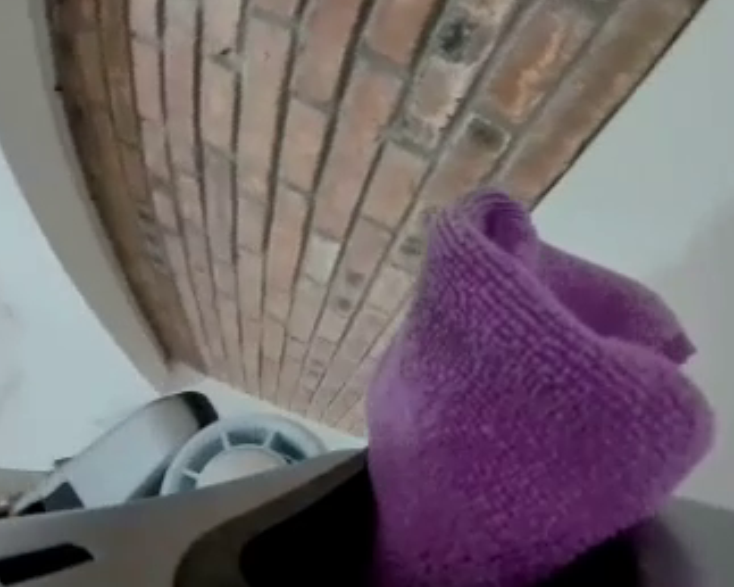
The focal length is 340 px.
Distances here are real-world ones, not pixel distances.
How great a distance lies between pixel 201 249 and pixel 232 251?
8.1cm

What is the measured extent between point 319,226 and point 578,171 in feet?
1.07

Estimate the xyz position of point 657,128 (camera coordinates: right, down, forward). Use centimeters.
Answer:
(21.1, -12.2, 18.4)

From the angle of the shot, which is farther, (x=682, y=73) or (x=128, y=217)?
(x=128, y=217)

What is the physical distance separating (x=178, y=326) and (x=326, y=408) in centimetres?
52.4

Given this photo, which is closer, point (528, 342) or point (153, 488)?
point (528, 342)

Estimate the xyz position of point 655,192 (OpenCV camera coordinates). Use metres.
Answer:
(0.195, -0.069, 0.181)

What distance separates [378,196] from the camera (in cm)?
39.5

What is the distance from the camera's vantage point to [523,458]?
2.41 inches

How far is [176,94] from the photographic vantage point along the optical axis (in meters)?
0.37

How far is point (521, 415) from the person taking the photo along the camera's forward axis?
2.47 inches

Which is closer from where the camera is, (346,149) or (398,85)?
(398,85)

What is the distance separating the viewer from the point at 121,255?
750 mm

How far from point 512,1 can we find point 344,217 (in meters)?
0.30

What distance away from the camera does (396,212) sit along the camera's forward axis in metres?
0.41

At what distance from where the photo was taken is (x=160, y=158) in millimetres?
462

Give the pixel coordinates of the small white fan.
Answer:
(223,458)

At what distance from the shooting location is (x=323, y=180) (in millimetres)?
404

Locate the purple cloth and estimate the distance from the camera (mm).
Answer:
(526, 422), 62 mm
